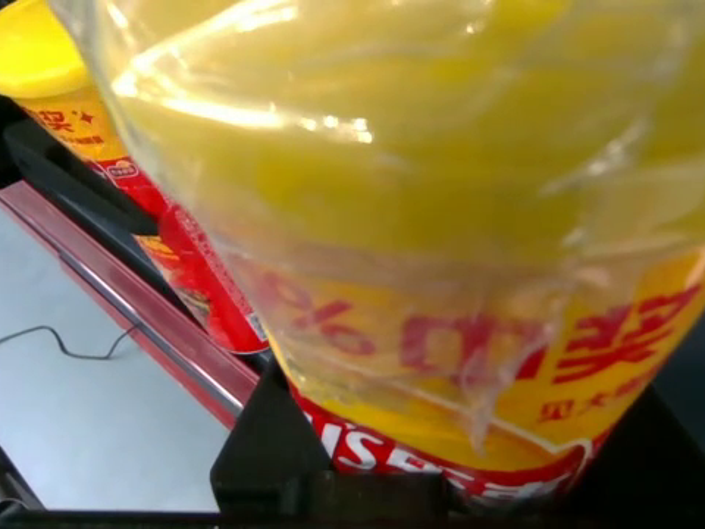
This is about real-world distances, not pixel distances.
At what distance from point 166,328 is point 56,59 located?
9.38 inches

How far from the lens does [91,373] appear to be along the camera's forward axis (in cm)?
140.7

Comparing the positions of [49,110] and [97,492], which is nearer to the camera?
[49,110]

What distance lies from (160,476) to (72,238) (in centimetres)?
97.3

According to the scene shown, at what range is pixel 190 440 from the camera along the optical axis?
1.235 metres

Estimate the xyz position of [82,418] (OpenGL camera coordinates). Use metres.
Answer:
(-0.710, -0.408, -1.344)

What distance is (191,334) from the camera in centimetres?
34.6

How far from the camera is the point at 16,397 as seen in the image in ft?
4.664

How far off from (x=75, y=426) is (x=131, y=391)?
161mm

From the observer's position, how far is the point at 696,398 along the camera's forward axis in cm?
25.6

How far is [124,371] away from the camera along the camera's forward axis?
54.49 inches

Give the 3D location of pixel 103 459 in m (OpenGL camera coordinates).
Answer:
(-0.621, -0.490, -1.268)

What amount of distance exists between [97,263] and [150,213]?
235 mm

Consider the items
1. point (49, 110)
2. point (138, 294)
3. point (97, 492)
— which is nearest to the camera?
point (49, 110)

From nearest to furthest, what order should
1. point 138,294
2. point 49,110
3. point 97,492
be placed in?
point 49,110 < point 138,294 < point 97,492

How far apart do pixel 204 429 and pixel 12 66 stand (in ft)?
3.971

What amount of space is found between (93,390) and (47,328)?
0.291m

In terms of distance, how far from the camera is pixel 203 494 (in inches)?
45.56

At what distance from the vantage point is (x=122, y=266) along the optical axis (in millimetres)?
387

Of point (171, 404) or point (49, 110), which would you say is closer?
point (49, 110)

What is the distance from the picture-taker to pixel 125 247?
390mm

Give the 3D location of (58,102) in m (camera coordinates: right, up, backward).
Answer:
(-0.090, 0.050, -0.157)
